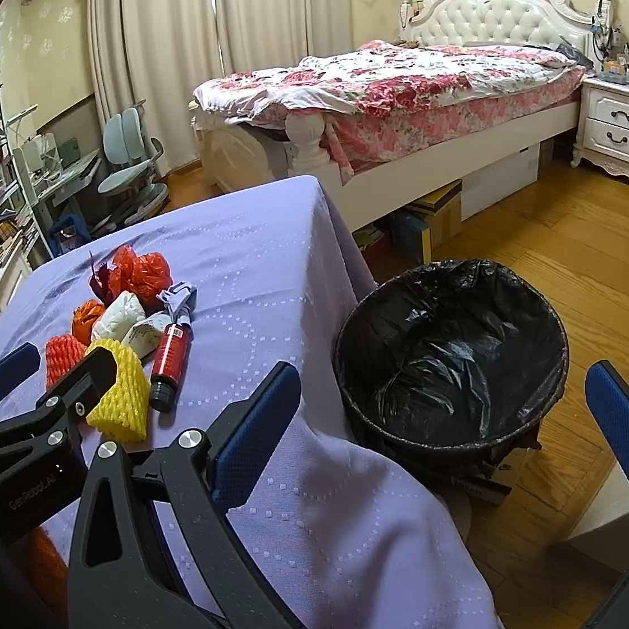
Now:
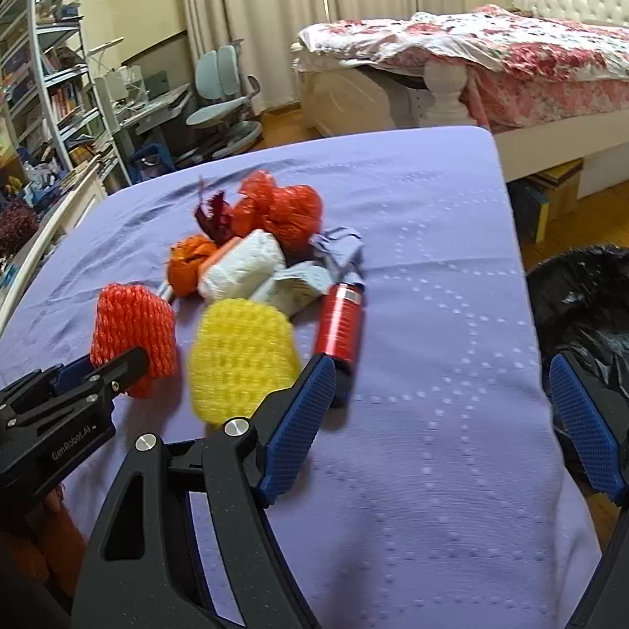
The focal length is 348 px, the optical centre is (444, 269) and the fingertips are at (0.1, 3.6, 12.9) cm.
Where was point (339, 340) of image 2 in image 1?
[166, 363]
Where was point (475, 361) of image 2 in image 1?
[251, 370]
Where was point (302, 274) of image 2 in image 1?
[151, 321]
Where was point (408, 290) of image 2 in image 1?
[219, 324]
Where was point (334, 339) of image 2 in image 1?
[164, 363]
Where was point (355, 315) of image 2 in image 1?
[179, 346]
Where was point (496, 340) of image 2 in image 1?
[267, 354]
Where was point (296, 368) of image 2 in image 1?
[141, 386]
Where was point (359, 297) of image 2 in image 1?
[183, 333]
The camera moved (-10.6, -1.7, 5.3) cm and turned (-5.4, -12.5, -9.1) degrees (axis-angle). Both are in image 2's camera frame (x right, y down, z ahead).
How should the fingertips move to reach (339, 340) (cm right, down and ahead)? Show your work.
Match in image 1: (166, 363)
Lens distortion: too large to triangulate
Depth ≈ 17.2 cm
Right of the camera ≈ -5.4 cm
Down from the camera ≈ 3.7 cm
Offset = (right, down, depth) - fingertips = (-5.4, 3.7, 17.2) - (0.1, 3.6, 12.9) = (-5.5, 0.1, 4.3) cm
Between the fingers? no
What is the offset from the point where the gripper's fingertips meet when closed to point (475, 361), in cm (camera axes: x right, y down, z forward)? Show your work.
Match in image 1: (251, 370)
Lens distortion: too large to triangulate
Depth ≈ 17.5 cm
Right of the camera ≈ 1.6 cm
Down from the camera ≈ 4.8 cm
Offset = (right, down, depth) - fingertips = (1.6, 4.8, 17.5) - (0.1, 3.6, 12.9) = (1.5, 1.2, 4.6) cm
Between the fingers? no
